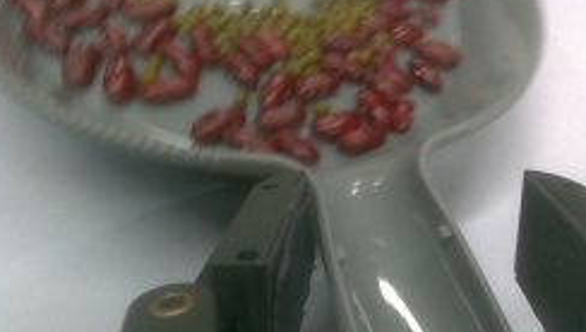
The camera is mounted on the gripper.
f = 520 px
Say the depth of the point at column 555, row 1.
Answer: 21.6 centimeters, roughly.
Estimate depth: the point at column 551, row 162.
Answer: Approximately 16.1 centimeters.
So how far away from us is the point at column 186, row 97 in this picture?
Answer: I'd say 16.9 centimeters.
